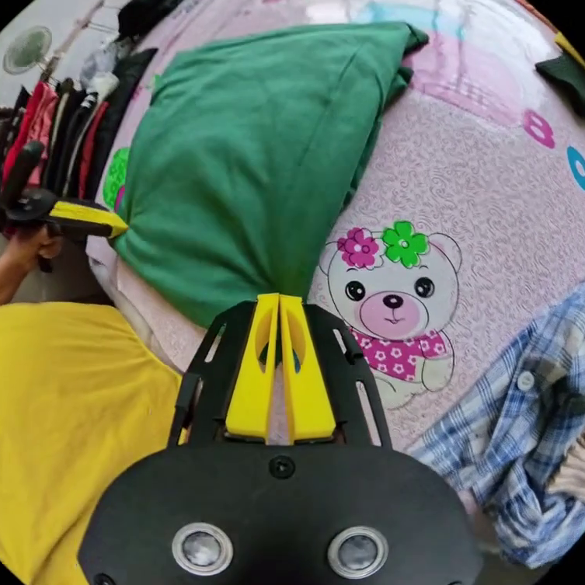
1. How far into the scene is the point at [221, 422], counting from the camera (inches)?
2.3 inches.
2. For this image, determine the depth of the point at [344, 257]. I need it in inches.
7.5 inches.
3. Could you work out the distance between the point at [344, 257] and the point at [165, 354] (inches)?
11.2 inches.
